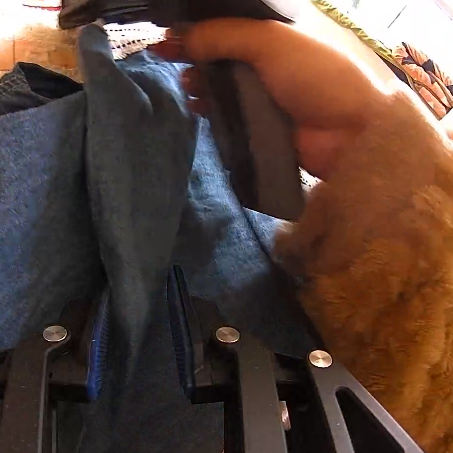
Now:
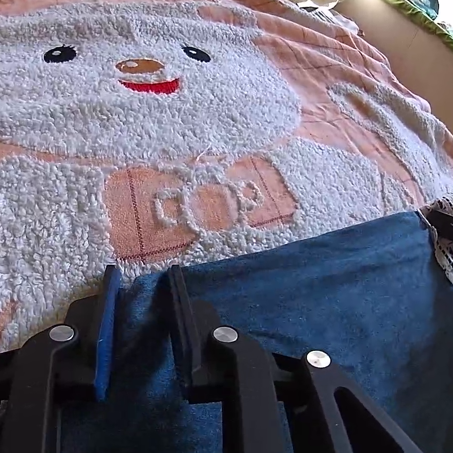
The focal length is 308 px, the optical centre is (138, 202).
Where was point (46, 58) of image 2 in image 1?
out of view
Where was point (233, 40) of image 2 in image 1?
out of view
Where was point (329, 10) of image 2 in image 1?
out of view
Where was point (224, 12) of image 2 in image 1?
out of view
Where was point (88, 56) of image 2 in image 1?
out of view
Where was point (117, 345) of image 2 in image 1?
on the gripper
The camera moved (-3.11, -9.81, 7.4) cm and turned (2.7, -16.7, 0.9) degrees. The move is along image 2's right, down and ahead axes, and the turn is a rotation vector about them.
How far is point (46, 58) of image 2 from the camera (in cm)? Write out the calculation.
Same point in image 1: out of view, so can't triangulate
Depth ~ 19.9 cm
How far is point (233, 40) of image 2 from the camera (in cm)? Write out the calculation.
Same point in image 1: out of view, so can't triangulate
Depth ~ 27.1 cm
